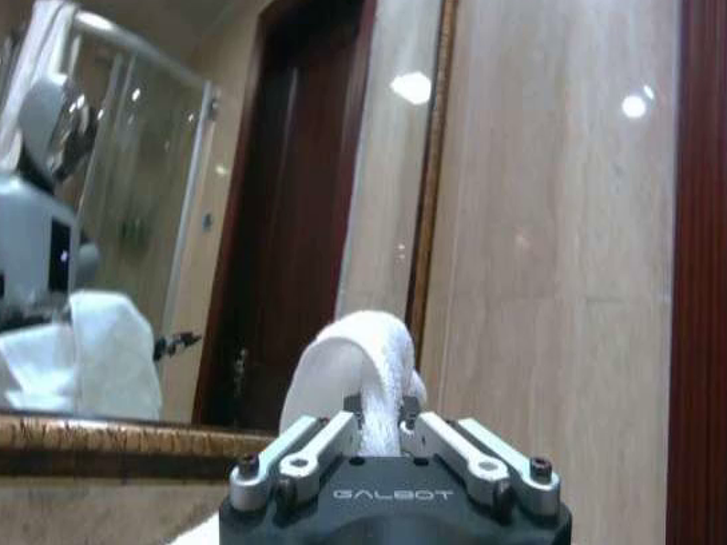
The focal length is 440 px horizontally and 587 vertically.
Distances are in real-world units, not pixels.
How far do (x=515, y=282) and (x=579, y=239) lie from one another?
121mm

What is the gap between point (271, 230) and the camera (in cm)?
161.7

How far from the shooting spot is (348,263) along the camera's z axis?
1.130 metres

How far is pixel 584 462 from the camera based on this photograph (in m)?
0.652

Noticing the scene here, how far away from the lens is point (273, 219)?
5.336ft

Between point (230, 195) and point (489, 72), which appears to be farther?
point (230, 195)

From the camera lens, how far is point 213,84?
209.8cm

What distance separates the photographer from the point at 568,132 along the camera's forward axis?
778 mm

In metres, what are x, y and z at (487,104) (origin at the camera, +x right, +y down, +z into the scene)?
(0.260, -0.266, 0.917)

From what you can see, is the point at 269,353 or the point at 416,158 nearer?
the point at 416,158

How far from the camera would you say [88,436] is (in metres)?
0.447

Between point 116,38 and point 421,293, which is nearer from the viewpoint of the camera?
point 421,293

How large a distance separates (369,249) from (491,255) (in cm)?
33.8

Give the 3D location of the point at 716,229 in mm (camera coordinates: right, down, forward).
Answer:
(461, -43, 571)

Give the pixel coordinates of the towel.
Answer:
(356, 354)

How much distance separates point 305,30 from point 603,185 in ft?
4.139

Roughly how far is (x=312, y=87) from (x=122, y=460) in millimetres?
1316

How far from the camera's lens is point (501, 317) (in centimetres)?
79.8
